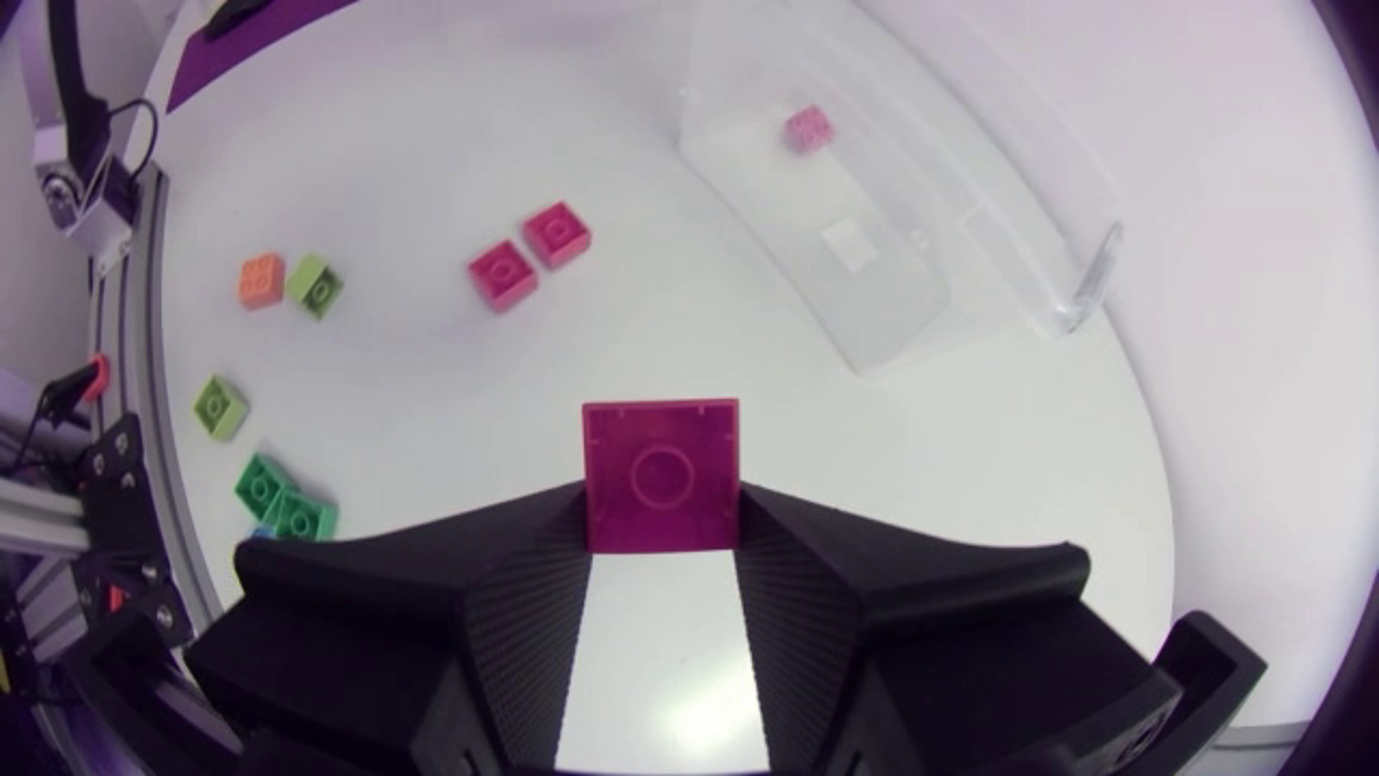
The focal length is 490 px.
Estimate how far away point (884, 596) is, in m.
0.040
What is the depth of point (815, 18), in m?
0.306
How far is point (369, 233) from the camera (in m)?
0.291
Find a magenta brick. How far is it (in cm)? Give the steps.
Location: (662, 486)
Edge pixels: (587, 479), (738, 474)
Apparent span = sqrt((738 - 587)^2 + (479 - 474)^2) = 151 px
Actual span ≈ 3.1 cm
Depth = focal length * actual span / apparent span = 490 * 3.1 / 151 = 10.1 cm
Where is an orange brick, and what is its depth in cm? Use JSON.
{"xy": [261, 272], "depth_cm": 24.7}
